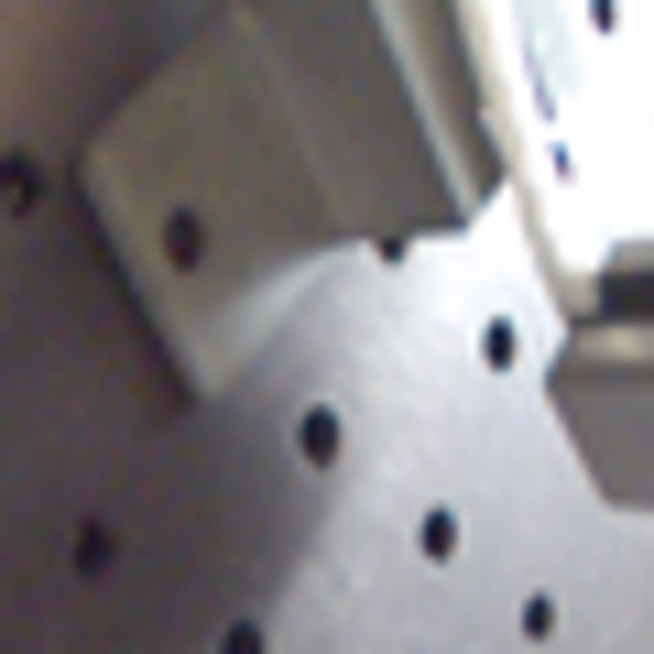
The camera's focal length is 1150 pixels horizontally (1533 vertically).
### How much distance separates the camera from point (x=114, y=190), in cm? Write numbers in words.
Fourteen centimetres.

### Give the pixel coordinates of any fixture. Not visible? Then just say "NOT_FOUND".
(x=277, y=125)

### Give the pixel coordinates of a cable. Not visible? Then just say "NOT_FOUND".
NOT_FOUND

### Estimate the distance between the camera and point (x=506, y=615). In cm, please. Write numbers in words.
Eighteen centimetres.

